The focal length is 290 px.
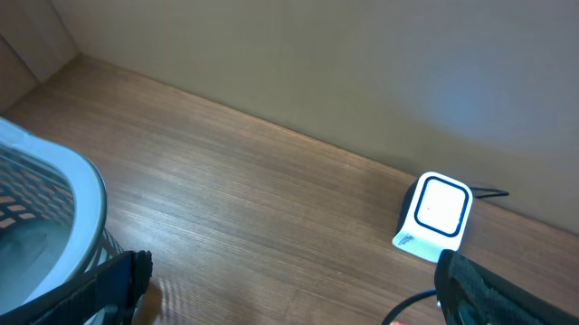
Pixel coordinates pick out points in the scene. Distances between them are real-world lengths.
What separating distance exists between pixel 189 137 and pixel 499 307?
0.570 meters

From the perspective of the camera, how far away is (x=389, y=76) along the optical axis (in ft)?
1.432

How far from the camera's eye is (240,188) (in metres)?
0.528

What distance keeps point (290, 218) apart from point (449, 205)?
257mm

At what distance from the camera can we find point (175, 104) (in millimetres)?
616

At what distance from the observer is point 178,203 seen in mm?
502

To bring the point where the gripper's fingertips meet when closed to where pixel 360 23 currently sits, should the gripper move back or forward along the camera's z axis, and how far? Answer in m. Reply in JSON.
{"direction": "forward", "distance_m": 0.296}

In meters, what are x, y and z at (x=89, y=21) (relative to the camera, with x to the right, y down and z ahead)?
(-0.400, -0.283, 0.578)

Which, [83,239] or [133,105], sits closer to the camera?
[83,239]

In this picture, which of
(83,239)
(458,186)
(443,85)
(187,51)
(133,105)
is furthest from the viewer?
(133,105)

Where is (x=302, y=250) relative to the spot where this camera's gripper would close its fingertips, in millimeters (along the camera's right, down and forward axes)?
(22, 110, 385)

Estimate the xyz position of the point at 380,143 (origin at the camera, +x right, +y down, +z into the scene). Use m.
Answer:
(0.170, -0.038, 0.552)

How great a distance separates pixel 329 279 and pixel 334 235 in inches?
2.87

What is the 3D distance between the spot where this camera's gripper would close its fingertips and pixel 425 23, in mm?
376

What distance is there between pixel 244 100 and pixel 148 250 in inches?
12.86

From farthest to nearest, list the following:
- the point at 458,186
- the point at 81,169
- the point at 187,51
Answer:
the point at 187,51 → the point at 458,186 → the point at 81,169

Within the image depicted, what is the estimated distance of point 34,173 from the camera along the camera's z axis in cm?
24.5

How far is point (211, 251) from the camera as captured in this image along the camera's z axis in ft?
1.525

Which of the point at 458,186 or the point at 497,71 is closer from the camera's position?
the point at 497,71

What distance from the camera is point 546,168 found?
0.459 metres

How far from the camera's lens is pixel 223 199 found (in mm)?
513

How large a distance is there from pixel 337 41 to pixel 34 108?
598 mm

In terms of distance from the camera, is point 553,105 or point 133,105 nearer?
point 553,105

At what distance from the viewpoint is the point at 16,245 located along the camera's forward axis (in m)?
0.424

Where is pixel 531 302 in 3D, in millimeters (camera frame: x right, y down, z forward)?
(51, 30, 62)

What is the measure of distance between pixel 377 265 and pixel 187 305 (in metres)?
0.299

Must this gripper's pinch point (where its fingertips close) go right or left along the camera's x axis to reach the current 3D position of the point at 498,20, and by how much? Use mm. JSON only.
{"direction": "right", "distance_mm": 238}
